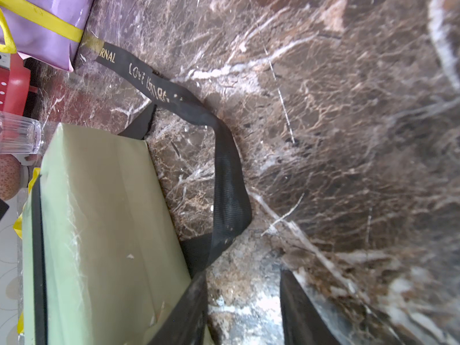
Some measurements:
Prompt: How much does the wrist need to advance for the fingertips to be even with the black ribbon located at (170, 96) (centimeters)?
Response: Approximately 10.6 cm.

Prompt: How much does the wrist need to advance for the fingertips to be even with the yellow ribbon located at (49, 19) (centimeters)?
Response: Approximately 23.7 cm.

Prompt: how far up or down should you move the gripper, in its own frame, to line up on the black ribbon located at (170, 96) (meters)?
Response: Up by 0.068 m.

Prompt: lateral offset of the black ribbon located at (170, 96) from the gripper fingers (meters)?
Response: Left by 0.062 m.

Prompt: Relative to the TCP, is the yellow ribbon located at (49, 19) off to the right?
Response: No.

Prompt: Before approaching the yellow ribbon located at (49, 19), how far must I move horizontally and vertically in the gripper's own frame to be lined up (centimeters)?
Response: Left by 25.1 cm, up by 14.0 cm.

